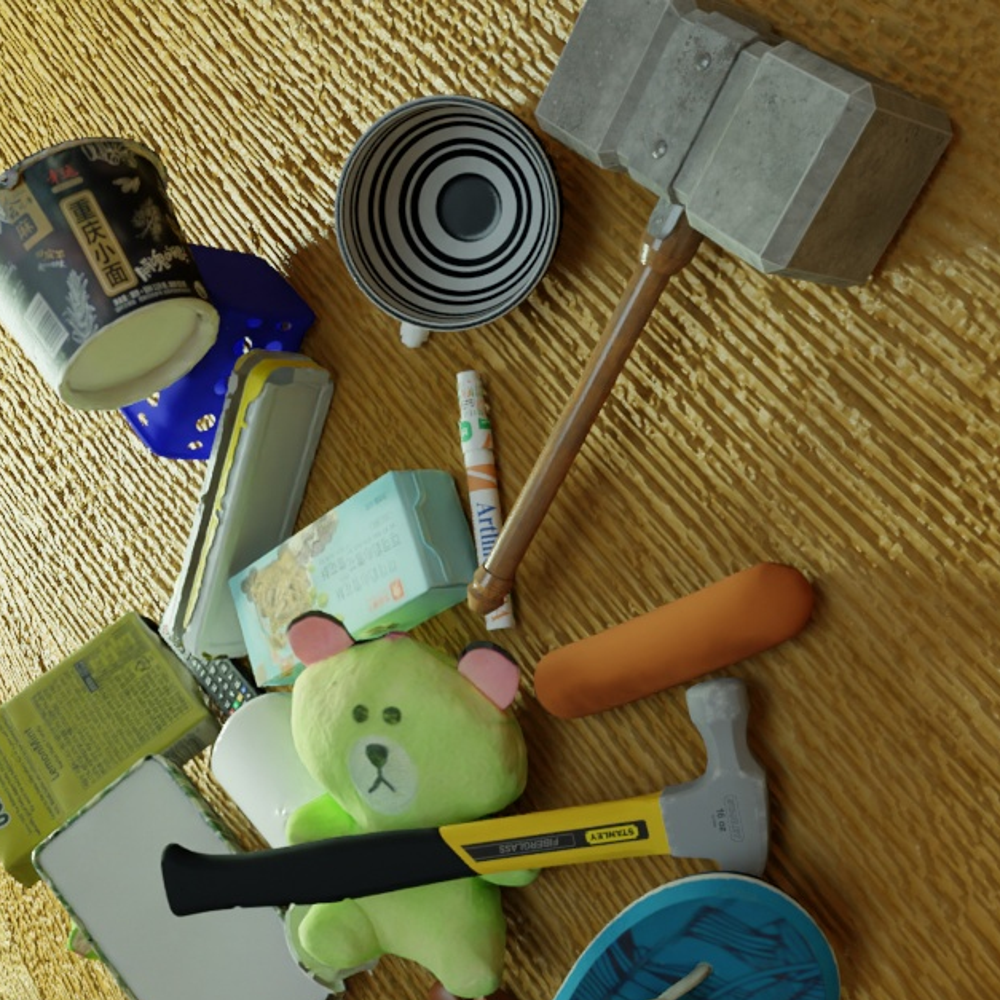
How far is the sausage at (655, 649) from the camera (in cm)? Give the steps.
Opposite edges: (539, 702), (812, 586)
True span across the view ≈ 14.6 cm
Apparent span = sqrt((812 - 539)^2 + (702 - 586)^2) = 297 px
Focal length ≈ 1460 px
Distance = focal length * true span / apparent span = 1460 * 14.6 / 297 = 71.8 cm
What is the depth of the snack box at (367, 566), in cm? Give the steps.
Opposite edges: (240, 623), (468, 519)
True span across the view ≈ 15.1 cm
Apparent span = sqrt((468 - 240)^2 + (623 - 519)^2) = 251 px
Distance = focal length * true span / apparent span = 1460 * 15.1 / 251 = 87.8 cm
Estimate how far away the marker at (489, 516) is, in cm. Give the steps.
Opposite edges: (466, 369), (502, 631)
True span across the view ≈ 14.8 cm
Apparent span = sqrt((502 - 466)^2 + (631 - 369)^2) = 264 px
Distance = focal length * true span / apparent span = 1460 * 14.8 / 264 = 81.8 cm
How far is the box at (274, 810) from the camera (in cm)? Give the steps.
Opposite edges: (240, 706), (361, 972)
True span across the view ≈ 18.0 cm
Apparent span = sqrt((361 - 240)^2 + (972 - 706)^2) = 292 px
Distance = focal length * true span / apparent span = 1460 * 18.0 / 292 = 90.0 cm
